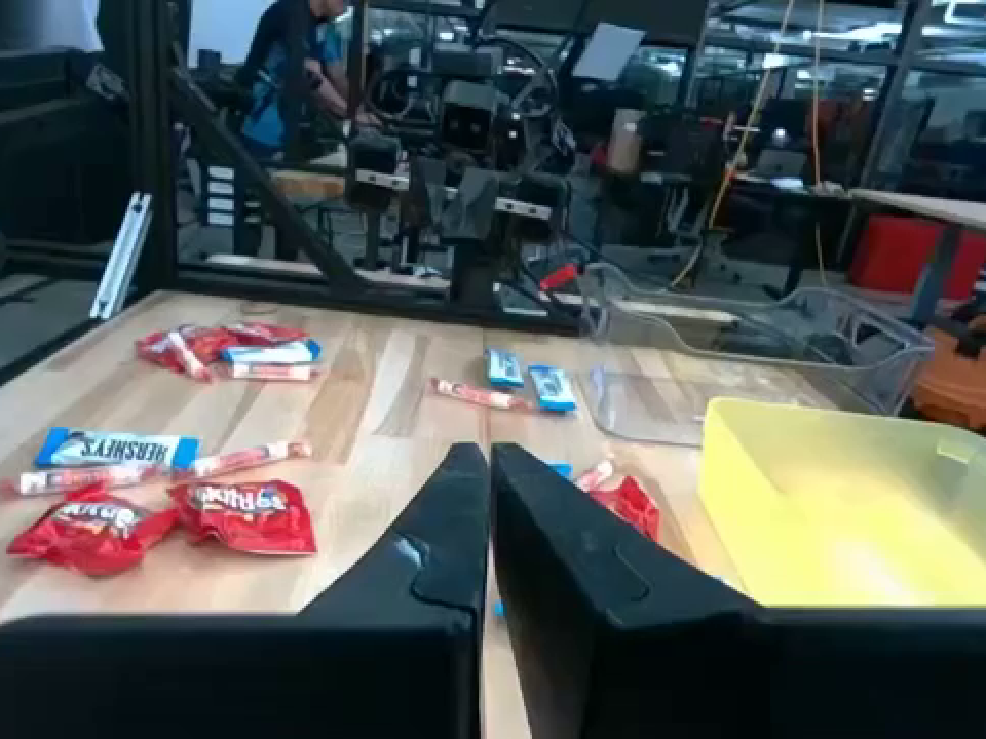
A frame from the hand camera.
What is the longest dimension of the red packet at (x=251, y=514)? Reply in plain English.
It comes to about 6.9 cm.
Who's closer to the camera, the red packet at (x=251, y=514) or the yellow tray at (x=878, y=512)? Reply in plain English.
The red packet, by the look of it.
